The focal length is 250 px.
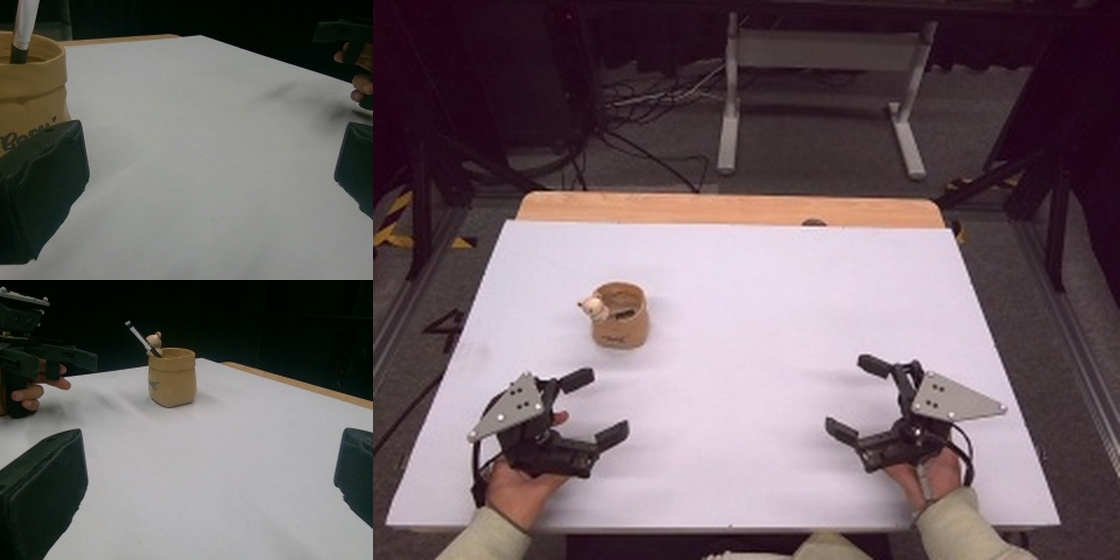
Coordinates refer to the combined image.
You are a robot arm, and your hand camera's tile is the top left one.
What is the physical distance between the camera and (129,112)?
26.8 centimetres

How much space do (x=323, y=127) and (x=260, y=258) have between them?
0.234 metres

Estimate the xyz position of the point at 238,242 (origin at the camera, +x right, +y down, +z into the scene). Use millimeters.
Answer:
(32, 62, 153)

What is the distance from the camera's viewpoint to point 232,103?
0.335 metres

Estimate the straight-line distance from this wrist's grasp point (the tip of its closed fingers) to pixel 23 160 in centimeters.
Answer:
7.3

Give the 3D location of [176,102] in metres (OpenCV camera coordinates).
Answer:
(-0.012, -0.046, 0.308)

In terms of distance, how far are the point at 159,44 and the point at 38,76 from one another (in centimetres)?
43.0

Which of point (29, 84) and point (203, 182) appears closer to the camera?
point (29, 84)

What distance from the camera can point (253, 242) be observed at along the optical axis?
0.507 feet

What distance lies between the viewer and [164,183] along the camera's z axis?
186mm

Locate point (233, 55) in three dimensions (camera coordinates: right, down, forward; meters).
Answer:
(0.109, -0.195, 0.578)

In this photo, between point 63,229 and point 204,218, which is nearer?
point 63,229

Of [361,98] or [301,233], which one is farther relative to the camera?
[361,98]

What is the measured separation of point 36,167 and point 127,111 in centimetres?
21.0

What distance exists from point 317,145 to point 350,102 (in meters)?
0.222

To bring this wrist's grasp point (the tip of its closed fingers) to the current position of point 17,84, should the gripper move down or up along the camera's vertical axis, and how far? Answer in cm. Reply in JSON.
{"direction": "up", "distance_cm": 3.6}

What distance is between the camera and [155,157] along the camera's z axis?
8.31 inches

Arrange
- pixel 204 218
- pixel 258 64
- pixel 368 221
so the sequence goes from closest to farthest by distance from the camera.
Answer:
pixel 204 218 → pixel 368 221 → pixel 258 64

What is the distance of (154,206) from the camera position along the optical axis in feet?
0.547

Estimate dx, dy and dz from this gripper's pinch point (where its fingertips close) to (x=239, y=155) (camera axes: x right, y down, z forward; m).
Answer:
(0.036, 0.008, 0.120)

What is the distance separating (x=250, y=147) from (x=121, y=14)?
7.930 ft

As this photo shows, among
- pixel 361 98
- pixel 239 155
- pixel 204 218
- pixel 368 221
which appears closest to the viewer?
pixel 204 218

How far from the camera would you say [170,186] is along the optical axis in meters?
0.185

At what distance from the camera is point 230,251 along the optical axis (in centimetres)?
14.6

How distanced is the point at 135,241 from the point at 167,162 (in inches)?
2.98

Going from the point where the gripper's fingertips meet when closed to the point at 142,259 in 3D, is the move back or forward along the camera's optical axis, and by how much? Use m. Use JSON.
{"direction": "forward", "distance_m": 0.022}

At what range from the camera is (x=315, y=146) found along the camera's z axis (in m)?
0.272
